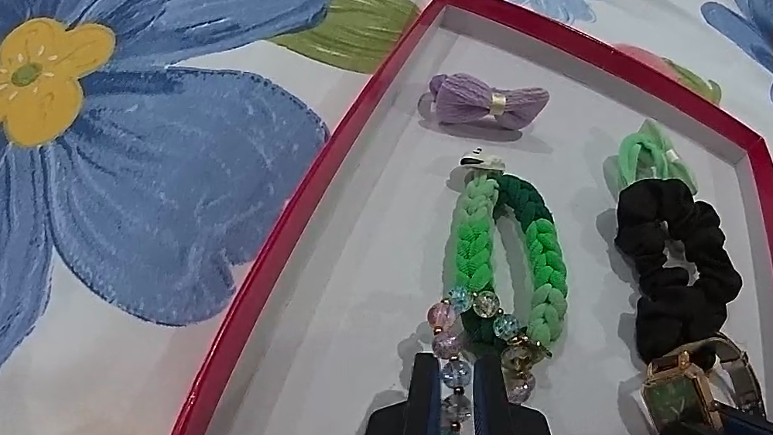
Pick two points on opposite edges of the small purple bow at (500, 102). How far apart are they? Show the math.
True span ≈ 4.9 cm
Opposite edges: (432, 96), (544, 106)
Apparent span = √((544 - 432)² + (106 - 96)²) = 112 px
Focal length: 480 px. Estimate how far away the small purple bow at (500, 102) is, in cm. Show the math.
Depth = focal length · true span / apparent span = 480 · 4.9 / 112 = 21.0 cm
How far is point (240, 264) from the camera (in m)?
0.137
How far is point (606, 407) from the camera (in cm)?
15.7
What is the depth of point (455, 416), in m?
0.135
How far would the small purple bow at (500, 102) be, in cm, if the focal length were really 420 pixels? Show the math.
Depth = focal length · true span / apparent span = 420 · 4.9 / 112 = 18.4 cm
